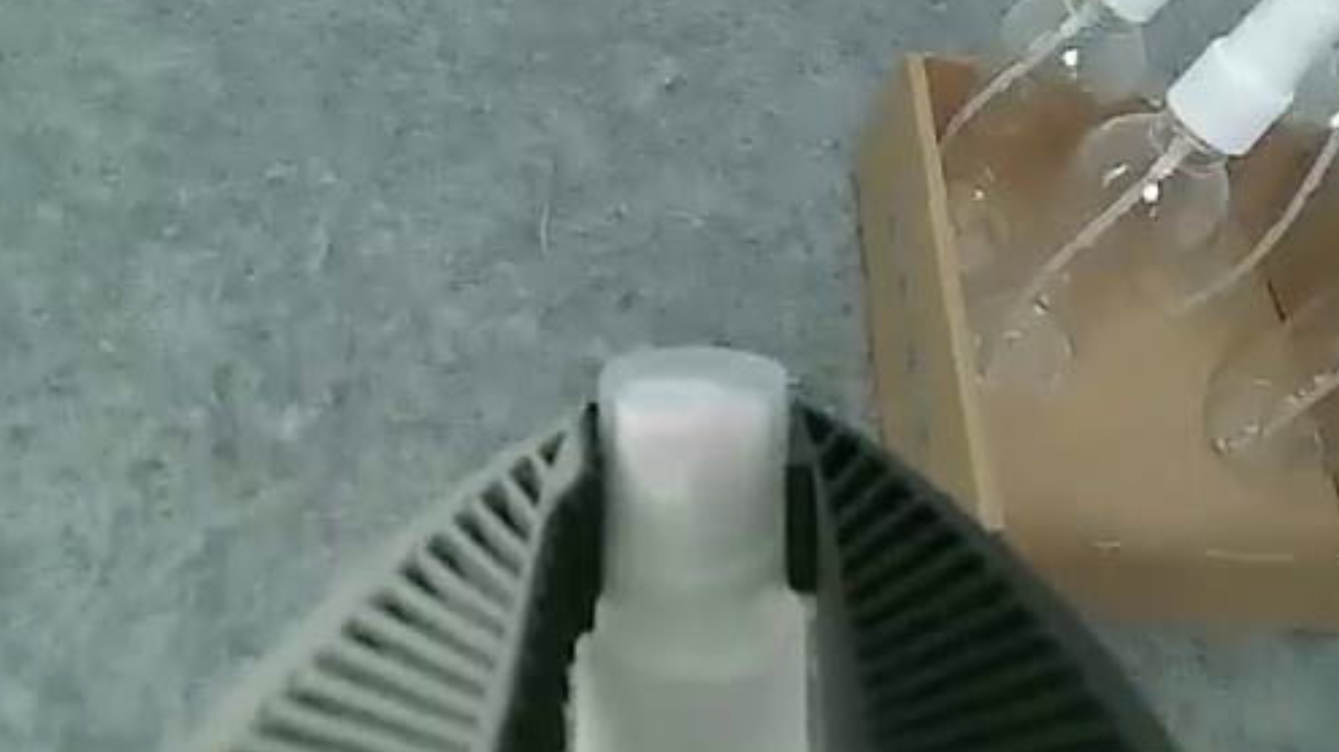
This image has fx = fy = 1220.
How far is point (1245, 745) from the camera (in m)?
0.349
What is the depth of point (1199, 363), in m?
0.448
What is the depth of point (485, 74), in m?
0.468
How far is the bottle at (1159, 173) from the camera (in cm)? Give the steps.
True size ≈ 4.9 cm
Edge pixels: (1097, 129), (1225, 221)
Size in the image = √((1225 - 1097)² + (221 - 129)²) = 158 px
Depth = focal length · true size / size in the image = 1220 · 4.9 / 158 = 37.8 cm
